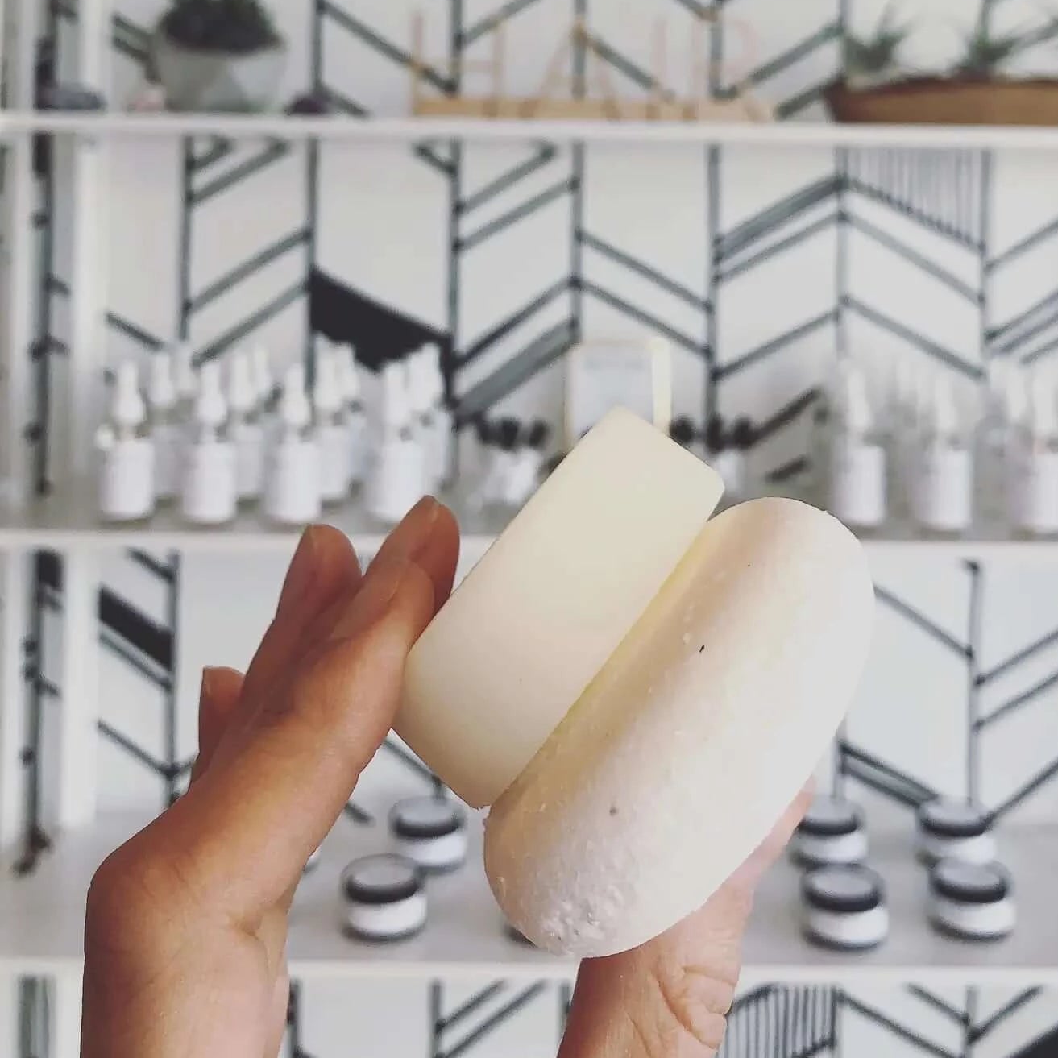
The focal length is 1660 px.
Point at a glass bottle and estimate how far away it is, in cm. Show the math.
Position in the image: (126, 453)
Opposite edges: (125, 522), (126, 361)
Size in pixels = √((126 − 125)² + (522 − 361)²) = 161 px
Actual size ≈ 13.5 cm
Depth = focal length × actual size ÷ size in pixels = 1660 × 13.5 ÷ 161 = 139.2 cm
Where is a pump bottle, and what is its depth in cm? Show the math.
Position in the image: (209, 455)
Opposite edges: (209, 361), (209, 524)
Size in pixels = 524 − 361 = 163 px
Actual size ≈ 13.7 cm
Depth = focal length × actual size ÷ size in pixels = 1660 × 13.7 ÷ 163 = 139.5 cm
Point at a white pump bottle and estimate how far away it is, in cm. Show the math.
Position in the image: (293, 458)
Opposite edges: (293, 524), (296, 365)
Size in pixels = √((296 − 293)² + (524 − 365)²) = 159 px
Actual size ≈ 13.3 cm
Depth = focal length × actual size ÷ size in pixels = 1660 × 13.3 ÷ 159 = 138.9 cm
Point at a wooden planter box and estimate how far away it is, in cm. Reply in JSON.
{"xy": [994, 101], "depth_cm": 140.5}
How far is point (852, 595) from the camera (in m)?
0.764
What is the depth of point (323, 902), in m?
1.446
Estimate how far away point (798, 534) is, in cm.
76.6
